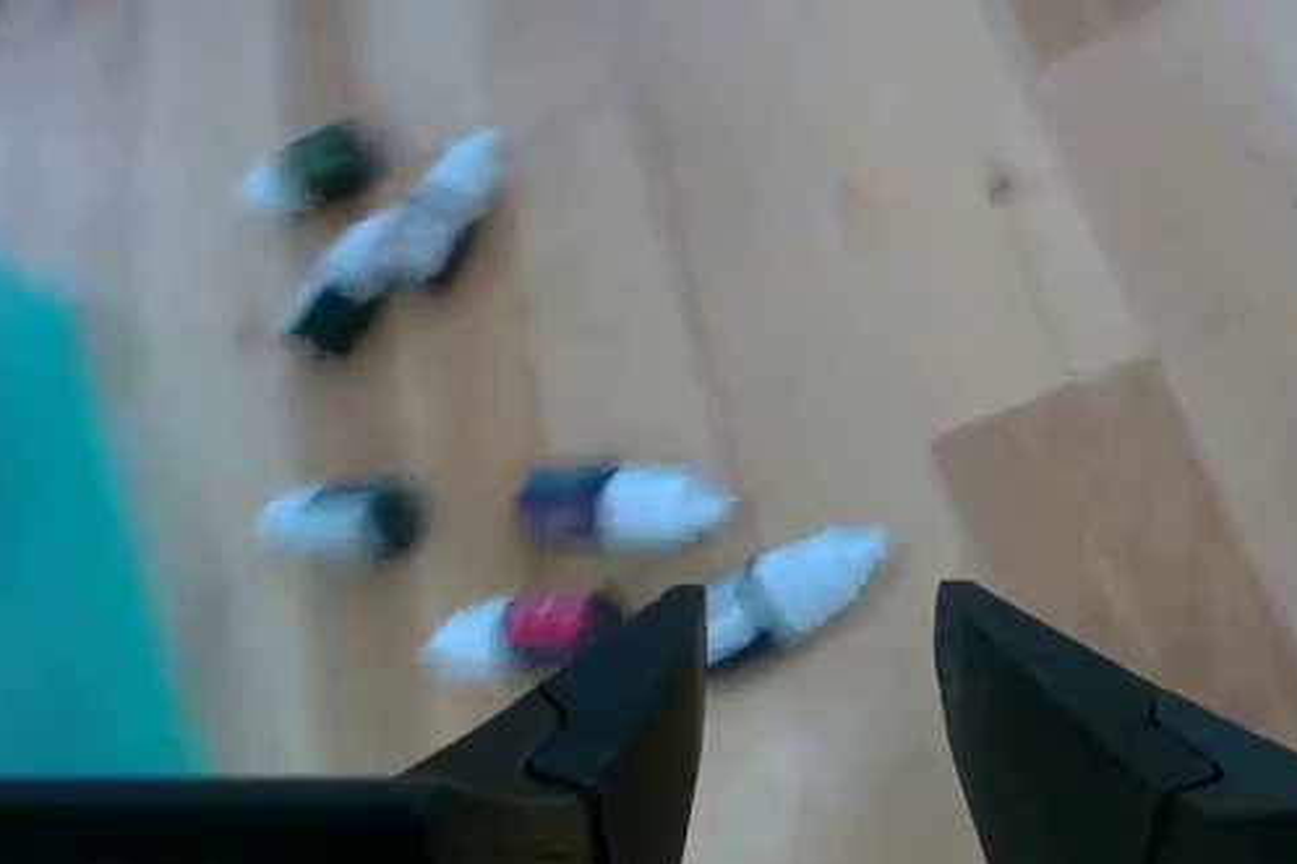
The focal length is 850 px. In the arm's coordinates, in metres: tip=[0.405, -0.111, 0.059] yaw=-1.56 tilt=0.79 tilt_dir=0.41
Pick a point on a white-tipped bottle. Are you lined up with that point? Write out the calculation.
White-tipped bottle: pixel (797, 580)
Spot straight below the gripper: (921, 684)
Error right in the image ≈ -0.020 m
Error up in the image ≈ 0.018 m
Image right, in the arm's axes = (cos(yaw), sin(yaw)) = (cos(-1.56), sin(-1.56)) = (0.011, -1.000)
Image up, in the arm's axes = (-sin(yaw), cos(yaw)) = (1.000, 0.011)
Move = error right · image right + error up · image up = -0.020 · (0.011, -1.000) + 0.018 · (1.000, 0.011) = (0.018, 0.020) m
Target = tip + move = (0.405, -0.111) + (0.018, 0.020) = (0.423, -0.091) m
Distance to move = √(0.018² + 0.020²) = 0.027 m
Lined up (within 0.02 m)? 0.027 ≥ 0.02, so no
